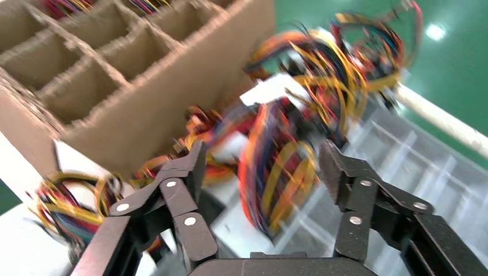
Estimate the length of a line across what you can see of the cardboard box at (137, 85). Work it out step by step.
True size ≈ 23.9 cm
Edges: (137, 14), (137, 167)
Size in pixels = 167 - 14 = 153 px
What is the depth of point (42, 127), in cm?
27.7
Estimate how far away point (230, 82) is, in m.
0.458
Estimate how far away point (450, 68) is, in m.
0.685
